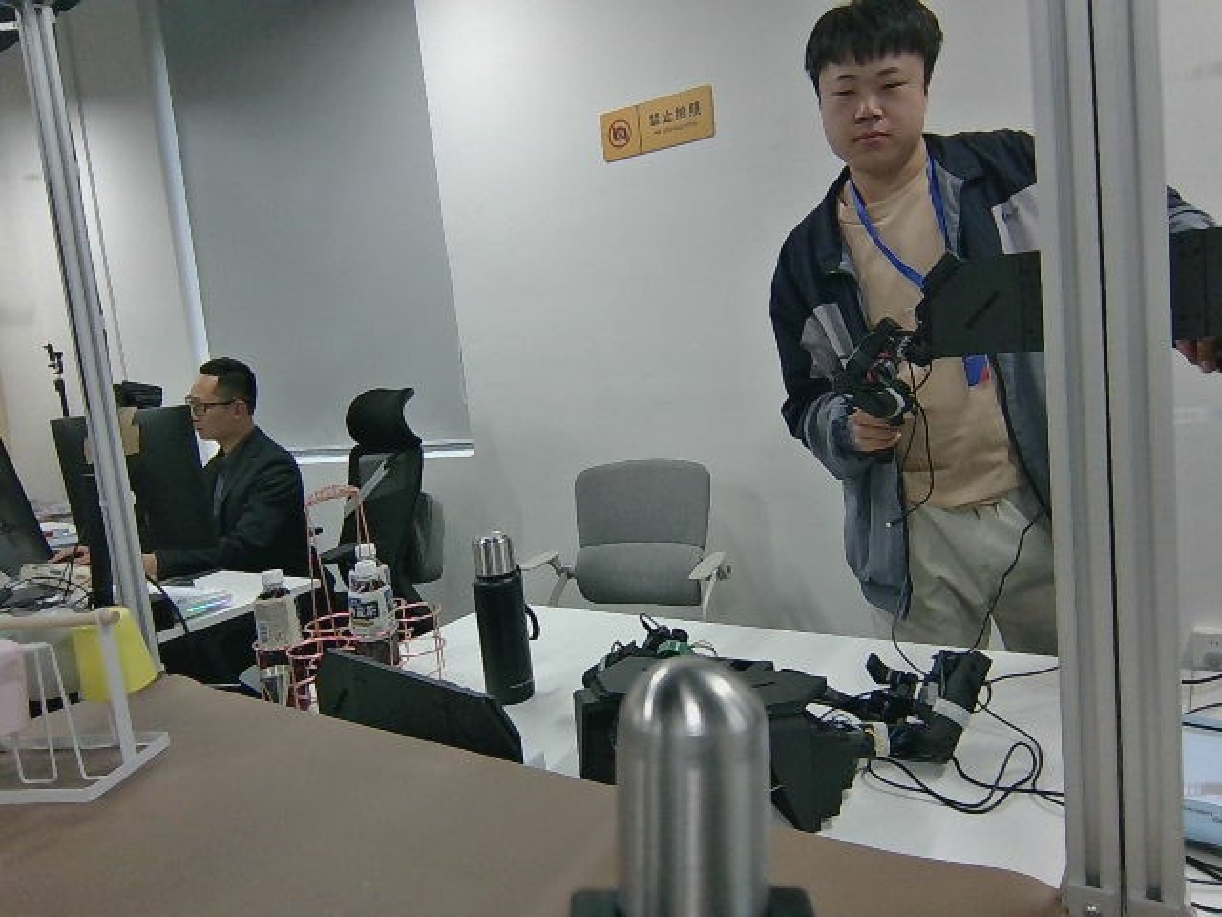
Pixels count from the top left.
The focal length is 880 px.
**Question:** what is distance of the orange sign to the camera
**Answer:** 2.7 meters

